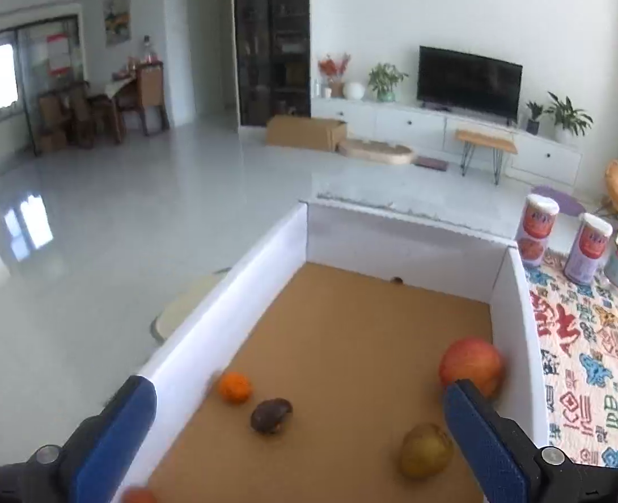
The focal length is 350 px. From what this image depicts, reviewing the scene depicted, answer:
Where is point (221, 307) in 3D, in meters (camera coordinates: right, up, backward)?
(-0.084, -0.054, -0.329)

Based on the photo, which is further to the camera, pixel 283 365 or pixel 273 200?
pixel 273 200

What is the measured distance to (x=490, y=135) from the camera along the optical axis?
2.44 metres

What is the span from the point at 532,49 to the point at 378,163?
1.71 metres

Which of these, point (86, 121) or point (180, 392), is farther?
point (86, 121)

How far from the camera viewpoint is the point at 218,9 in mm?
3733

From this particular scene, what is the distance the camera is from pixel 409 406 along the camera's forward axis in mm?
325

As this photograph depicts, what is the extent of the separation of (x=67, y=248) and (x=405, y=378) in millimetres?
1954

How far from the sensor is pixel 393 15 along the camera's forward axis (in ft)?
8.01

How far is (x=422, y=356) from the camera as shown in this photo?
1.253 feet

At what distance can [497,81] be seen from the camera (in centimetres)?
231.4

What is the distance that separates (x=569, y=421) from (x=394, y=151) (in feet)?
8.52

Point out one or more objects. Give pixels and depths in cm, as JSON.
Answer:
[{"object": "small orange", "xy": [235, 388], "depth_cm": 32.1}, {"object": "dark brown round fruit", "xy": [271, 415], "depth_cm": 29.0}, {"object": "white box", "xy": [524, 359], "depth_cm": 26.6}, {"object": "brown-green round fruit", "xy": [426, 451], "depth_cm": 24.4}, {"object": "red apple", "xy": [471, 365], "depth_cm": 29.7}]

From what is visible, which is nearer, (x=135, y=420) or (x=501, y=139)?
(x=135, y=420)

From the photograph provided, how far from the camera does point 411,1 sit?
231.5 cm

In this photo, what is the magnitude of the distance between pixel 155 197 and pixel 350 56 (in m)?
2.04

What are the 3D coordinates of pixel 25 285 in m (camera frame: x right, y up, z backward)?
(-1.438, -0.138, -1.343)

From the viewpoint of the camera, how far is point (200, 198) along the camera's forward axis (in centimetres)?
210.8
